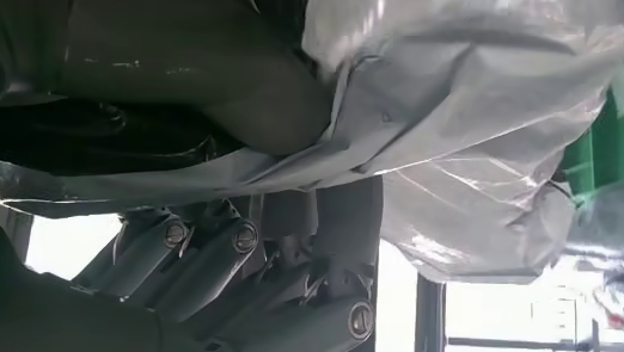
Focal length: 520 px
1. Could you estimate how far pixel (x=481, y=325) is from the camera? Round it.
approximately 255cm
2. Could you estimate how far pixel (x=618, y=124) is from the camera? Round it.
approximately 42cm
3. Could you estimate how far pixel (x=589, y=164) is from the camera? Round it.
approximately 45cm
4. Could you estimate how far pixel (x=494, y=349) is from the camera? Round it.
approximately 254cm
